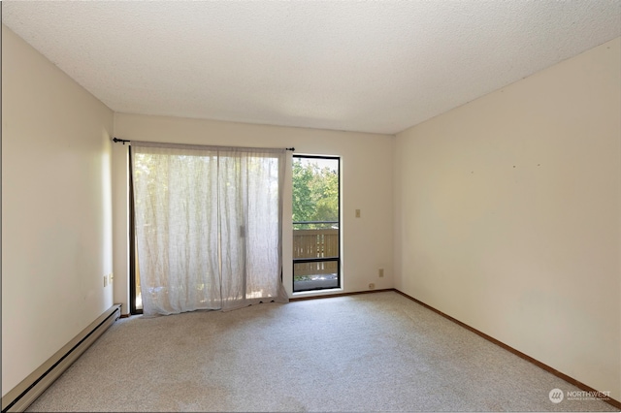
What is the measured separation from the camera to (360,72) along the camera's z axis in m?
2.22

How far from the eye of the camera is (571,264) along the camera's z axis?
202 centimetres

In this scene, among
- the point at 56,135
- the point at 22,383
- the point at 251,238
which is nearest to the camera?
the point at 22,383

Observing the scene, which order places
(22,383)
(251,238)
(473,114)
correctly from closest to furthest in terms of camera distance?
1. (22,383)
2. (473,114)
3. (251,238)

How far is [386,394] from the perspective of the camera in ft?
6.24

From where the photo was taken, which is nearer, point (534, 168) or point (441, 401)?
point (441, 401)

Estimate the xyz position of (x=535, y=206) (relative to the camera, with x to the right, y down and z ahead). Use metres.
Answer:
(1.87, 0.00, 2.26)

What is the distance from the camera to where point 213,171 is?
11.4 feet

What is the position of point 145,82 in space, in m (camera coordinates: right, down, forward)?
(-1.48, -1.10, 2.43)

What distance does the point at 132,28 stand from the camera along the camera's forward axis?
1.69m

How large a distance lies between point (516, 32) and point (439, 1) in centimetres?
66

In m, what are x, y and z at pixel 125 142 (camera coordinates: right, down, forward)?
(-2.18, -0.76, 3.21)

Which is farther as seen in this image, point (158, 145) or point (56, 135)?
point (158, 145)

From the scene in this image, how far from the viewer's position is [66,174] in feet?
7.46

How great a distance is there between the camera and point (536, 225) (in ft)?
7.40

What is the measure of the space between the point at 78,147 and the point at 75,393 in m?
1.97

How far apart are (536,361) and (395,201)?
96.4 inches

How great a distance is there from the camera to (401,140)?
4.07 m

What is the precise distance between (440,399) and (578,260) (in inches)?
55.9

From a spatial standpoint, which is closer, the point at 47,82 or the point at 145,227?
the point at 47,82

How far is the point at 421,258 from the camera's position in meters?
3.67

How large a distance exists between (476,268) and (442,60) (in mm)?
2032

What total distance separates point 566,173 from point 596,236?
0.49 metres
